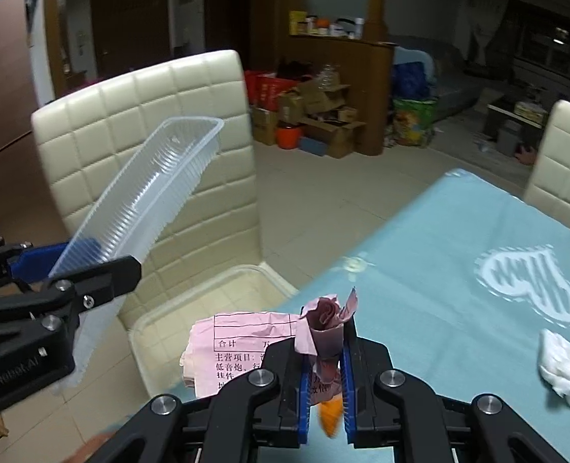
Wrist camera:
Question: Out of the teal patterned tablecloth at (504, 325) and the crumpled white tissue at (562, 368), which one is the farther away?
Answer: The teal patterned tablecloth.

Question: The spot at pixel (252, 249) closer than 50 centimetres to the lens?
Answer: No.

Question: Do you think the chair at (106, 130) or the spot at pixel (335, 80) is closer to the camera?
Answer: The chair at (106, 130).

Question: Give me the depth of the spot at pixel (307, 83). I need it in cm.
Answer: Roughly 205.2 centimetres.

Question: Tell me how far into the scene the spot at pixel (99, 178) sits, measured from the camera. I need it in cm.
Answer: Roughly 45.5 centimetres.

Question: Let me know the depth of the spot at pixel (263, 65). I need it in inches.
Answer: Roughly 96.4 inches.

